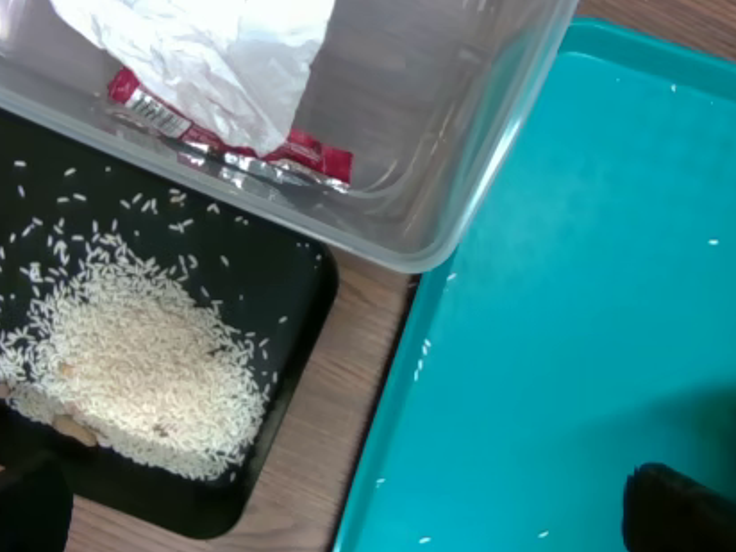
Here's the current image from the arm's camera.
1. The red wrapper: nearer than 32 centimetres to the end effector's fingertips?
yes
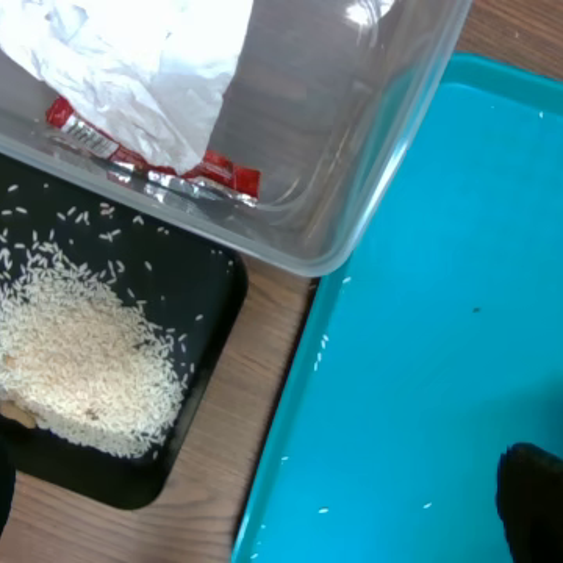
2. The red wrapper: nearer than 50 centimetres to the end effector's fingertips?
yes
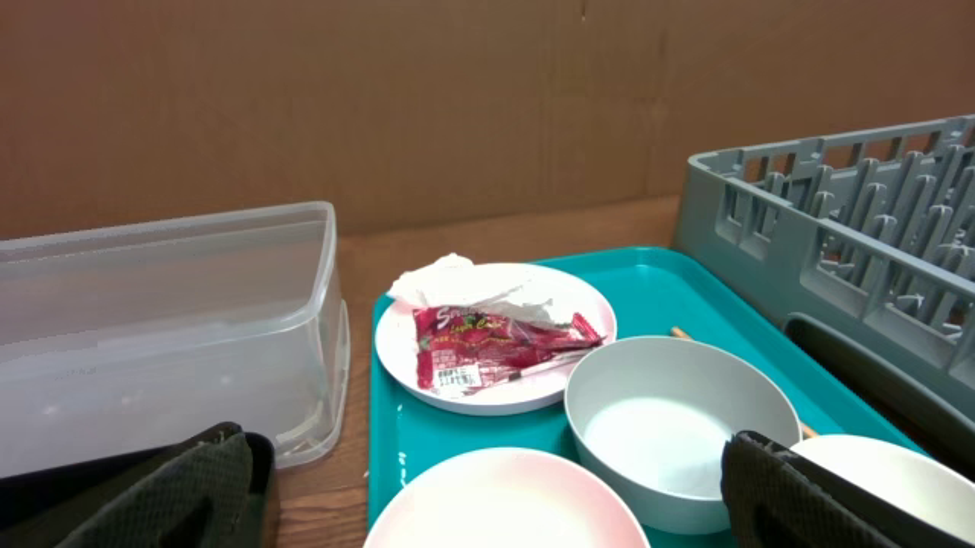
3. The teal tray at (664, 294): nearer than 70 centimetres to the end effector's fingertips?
yes
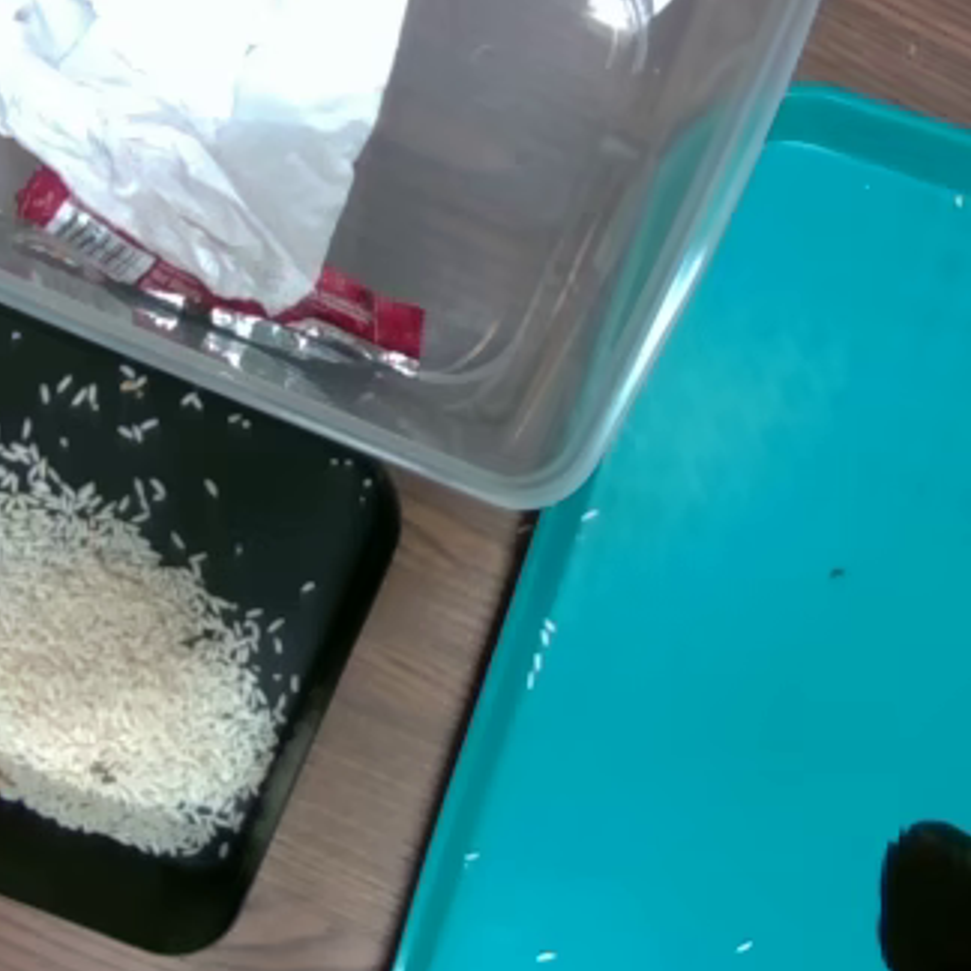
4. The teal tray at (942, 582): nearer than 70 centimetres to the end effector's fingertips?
yes
